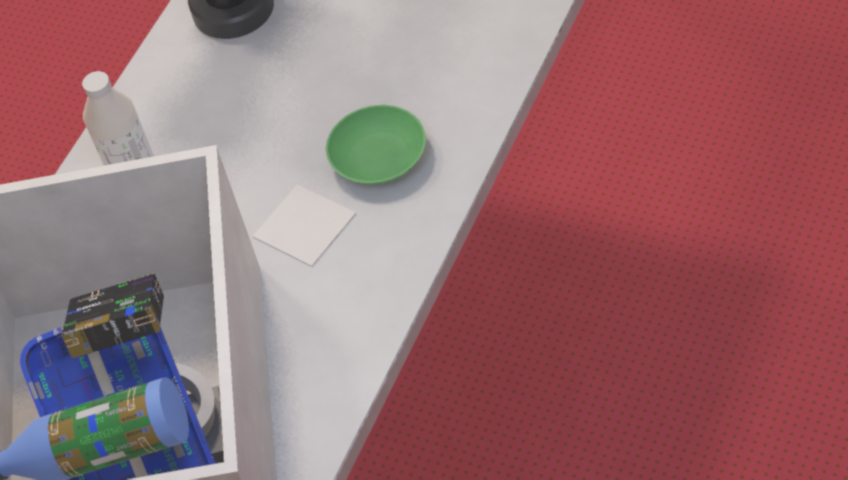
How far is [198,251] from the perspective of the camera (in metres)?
2.02

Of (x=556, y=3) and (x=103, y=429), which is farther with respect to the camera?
(x=556, y=3)

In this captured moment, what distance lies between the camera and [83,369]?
187.6 centimetres

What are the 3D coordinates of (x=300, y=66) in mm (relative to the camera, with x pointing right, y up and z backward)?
(-155, 218, -2257)

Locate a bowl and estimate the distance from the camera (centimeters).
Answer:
(375, 144), 215.7 centimeters

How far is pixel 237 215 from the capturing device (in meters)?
1.97

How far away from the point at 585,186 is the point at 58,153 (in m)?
0.90

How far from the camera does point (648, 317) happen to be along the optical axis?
2.70 metres

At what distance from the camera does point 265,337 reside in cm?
201.3

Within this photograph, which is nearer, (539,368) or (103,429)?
(103,429)

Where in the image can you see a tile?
(304, 225)

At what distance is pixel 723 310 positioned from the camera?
8.811 feet

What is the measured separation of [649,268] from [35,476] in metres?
1.22

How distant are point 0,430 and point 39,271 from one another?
0.19 meters

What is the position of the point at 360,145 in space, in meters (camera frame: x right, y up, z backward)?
(-0.076, 0.113, -2.159)

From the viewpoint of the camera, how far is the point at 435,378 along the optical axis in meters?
2.68

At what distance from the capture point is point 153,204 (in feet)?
6.39

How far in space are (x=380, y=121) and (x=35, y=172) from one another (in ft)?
3.50

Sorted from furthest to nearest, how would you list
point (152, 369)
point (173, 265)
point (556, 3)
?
1. point (556, 3)
2. point (173, 265)
3. point (152, 369)
